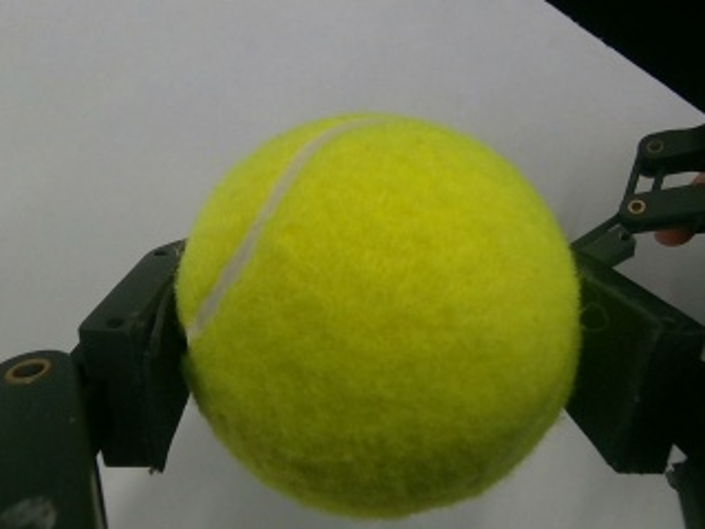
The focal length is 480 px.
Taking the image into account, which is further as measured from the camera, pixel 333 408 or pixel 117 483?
pixel 117 483

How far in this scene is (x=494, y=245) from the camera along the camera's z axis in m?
0.068

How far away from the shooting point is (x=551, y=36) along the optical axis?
0.299 metres

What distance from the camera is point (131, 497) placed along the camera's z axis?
0.142 metres

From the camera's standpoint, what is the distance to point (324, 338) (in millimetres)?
63

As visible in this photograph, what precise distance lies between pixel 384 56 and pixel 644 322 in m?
0.204

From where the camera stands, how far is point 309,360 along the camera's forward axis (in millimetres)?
63

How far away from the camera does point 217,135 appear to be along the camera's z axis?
7.67 inches

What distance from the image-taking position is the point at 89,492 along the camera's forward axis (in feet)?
0.155

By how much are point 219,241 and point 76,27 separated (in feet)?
0.585

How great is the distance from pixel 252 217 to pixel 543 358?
4.5 centimetres

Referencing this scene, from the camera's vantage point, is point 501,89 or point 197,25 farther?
point 501,89

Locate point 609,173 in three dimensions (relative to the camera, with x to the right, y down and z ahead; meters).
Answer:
(0.142, -0.051, 0.277)

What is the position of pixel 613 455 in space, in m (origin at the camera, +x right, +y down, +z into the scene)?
(0.044, 0.032, 0.084)

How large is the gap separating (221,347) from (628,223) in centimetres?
16.2

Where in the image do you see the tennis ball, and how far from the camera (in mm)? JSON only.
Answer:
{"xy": [382, 316], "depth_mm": 63}

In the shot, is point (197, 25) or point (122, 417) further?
point (197, 25)

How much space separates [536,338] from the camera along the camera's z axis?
6.8 centimetres
